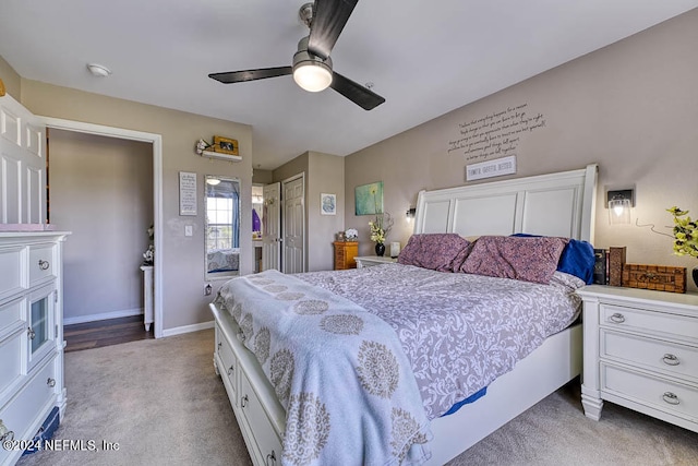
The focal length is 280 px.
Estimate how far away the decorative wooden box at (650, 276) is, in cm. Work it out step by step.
Opposite edges: (621, 275), (686, 280)
True size: about 40.8 cm
Apparent size = sqrt((686 - 621)^2 + (280 - 275)^2) = 65 px
Depth = focal length * true size / apparent size = 280 * 40.8 / 65 = 175.8 cm
